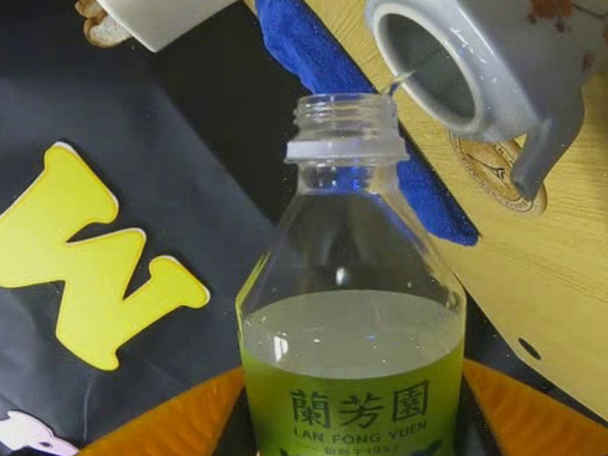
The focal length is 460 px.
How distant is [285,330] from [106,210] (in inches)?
23.45

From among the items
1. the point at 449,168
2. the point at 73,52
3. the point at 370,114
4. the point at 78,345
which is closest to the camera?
the point at 370,114

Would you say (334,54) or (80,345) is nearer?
(334,54)

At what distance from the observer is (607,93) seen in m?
0.131

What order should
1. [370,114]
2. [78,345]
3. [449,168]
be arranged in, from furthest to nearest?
1. [78,345]
2. [449,168]
3. [370,114]

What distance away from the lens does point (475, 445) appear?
89mm

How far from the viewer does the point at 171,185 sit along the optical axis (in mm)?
618

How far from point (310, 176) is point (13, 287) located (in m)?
0.749

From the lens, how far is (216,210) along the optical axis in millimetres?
637

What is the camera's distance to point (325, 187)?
3.92 inches

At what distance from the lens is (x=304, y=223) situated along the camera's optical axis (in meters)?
0.103

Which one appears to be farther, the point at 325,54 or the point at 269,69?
the point at 269,69

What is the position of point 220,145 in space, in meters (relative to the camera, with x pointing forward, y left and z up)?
(0.607, 0.118, 0.127)

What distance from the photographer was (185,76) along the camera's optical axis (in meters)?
0.572

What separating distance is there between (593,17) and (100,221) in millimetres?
659

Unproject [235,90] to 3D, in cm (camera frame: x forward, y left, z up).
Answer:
(58.8, 9.7, 21.2)

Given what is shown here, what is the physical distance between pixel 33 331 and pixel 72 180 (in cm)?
33.3

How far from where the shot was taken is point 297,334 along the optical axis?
9.5cm

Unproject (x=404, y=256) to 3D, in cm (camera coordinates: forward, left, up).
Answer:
(9.7, -2.2, -0.7)

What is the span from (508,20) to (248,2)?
0.562m

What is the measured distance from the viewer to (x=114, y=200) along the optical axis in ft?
2.011

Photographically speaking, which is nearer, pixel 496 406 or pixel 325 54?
pixel 496 406

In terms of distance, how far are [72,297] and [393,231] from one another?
70.4 cm
